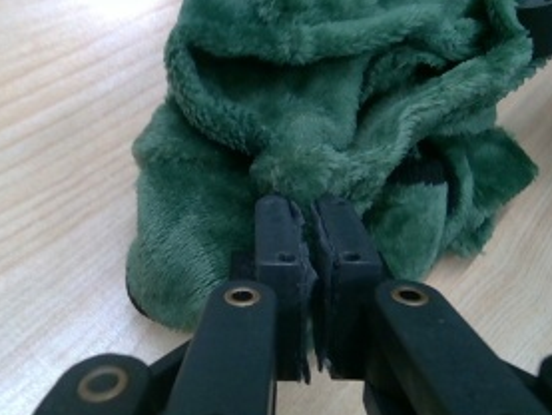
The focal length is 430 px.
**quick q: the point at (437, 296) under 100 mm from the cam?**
Yes

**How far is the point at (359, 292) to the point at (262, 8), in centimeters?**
Around 9.8 cm.

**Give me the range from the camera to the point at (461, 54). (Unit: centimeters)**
It's roughly 15.1 cm from the lens.

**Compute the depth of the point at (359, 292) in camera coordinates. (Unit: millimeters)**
The camera is 77 mm from the point at (359, 292).

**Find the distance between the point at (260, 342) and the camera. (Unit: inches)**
The point at (260, 342) sits about 2.4 in away.

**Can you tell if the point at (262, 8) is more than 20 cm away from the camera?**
No

